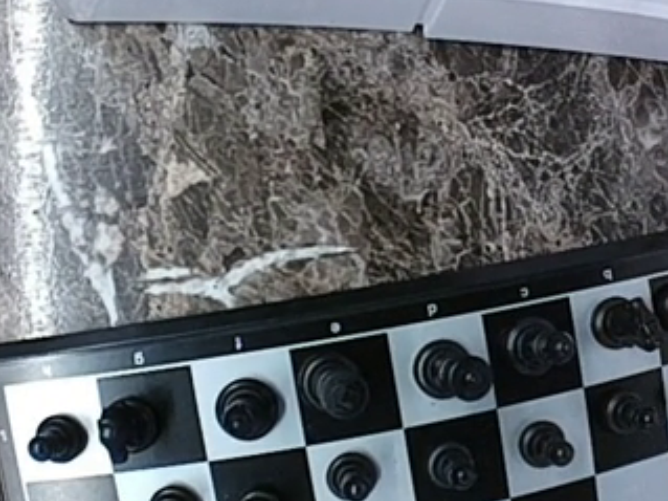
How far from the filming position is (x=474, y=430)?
22.6 cm

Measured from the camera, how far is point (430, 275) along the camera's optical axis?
0.231 metres

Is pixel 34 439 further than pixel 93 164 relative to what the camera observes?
No

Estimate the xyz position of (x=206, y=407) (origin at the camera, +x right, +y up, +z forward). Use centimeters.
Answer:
(-4.0, -5.0, 22.1)

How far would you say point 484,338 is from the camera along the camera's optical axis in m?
0.229

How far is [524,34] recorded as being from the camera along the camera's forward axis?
240 mm

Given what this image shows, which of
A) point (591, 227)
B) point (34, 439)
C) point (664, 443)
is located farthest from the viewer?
point (591, 227)

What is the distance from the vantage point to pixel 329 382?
8.60 inches

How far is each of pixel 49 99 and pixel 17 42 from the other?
0.027 m

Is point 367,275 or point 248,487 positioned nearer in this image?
point 248,487

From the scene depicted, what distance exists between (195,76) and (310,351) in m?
0.104

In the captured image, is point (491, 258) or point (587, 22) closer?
point (587, 22)

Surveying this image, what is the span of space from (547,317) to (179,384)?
122 millimetres

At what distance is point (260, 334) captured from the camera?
0.738ft

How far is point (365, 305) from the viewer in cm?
22.8

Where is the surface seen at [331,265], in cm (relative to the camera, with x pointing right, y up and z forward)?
(-0.1, -0.5, 24.5)

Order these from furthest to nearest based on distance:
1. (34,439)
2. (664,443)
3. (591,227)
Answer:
1. (591,227)
2. (664,443)
3. (34,439)

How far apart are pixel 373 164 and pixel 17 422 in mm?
150

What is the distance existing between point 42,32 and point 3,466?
155mm

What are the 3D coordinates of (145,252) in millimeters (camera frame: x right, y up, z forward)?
(-65, -1, 241)

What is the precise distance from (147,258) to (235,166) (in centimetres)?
4.4

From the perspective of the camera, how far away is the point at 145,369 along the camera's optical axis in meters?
0.221

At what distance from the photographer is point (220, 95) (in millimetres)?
247
